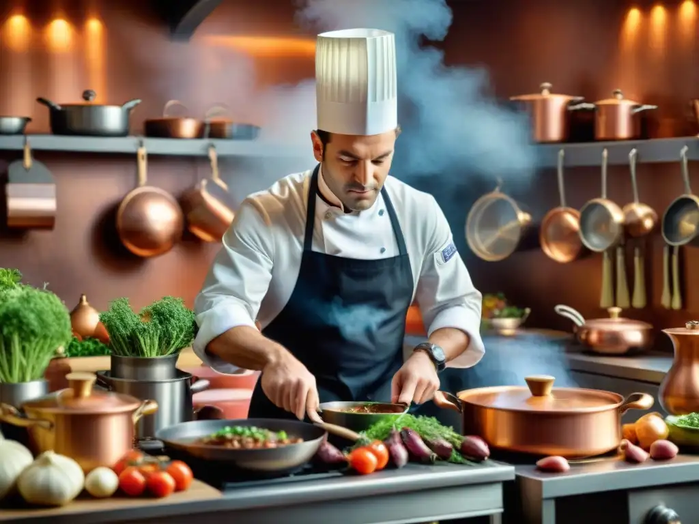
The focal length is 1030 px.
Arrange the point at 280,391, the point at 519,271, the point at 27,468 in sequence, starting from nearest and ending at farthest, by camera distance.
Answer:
the point at 27,468
the point at 280,391
the point at 519,271

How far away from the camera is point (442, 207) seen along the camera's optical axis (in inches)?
200

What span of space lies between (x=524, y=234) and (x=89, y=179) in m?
2.02

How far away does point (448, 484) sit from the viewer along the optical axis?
6.36 ft

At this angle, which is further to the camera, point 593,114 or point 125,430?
point 593,114

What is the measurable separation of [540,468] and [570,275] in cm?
288

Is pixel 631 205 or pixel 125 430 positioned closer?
pixel 125 430

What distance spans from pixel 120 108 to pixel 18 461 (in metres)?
2.78

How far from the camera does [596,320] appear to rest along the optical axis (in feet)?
13.7

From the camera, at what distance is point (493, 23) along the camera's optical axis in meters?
5.16

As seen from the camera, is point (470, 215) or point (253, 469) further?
point (470, 215)

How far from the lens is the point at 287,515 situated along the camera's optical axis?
1823 mm

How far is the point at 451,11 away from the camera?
16.9 feet

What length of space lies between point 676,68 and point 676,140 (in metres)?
0.41

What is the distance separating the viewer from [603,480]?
1.99 meters

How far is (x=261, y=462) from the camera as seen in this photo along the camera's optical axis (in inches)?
72.2

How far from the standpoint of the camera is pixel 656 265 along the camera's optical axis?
4.33 metres

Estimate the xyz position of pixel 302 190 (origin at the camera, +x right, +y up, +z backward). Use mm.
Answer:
(-128, 195, -2797)

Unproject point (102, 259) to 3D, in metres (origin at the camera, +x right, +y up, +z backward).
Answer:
(-1.14, 0.01, -4.71)

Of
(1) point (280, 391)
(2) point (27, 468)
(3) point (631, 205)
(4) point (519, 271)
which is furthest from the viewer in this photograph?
(4) point (519, 271)

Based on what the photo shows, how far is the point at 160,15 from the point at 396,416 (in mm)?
3204

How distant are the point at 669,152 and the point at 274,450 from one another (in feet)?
8.99

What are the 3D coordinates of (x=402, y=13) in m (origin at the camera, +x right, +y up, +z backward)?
(0.22, 1.03, -4.25)
